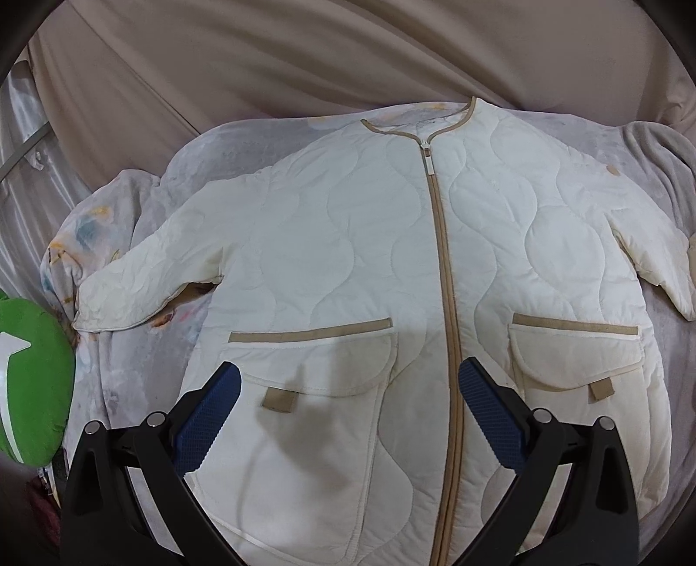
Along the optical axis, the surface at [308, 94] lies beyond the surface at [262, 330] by 154 mm.
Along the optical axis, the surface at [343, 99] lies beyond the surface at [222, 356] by 174 mm.
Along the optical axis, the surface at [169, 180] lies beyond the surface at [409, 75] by 116 mm.
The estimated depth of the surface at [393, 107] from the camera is 403 mm.
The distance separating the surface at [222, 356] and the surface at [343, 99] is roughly 449 mm.
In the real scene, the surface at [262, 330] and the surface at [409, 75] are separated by 444 mm, point to point.
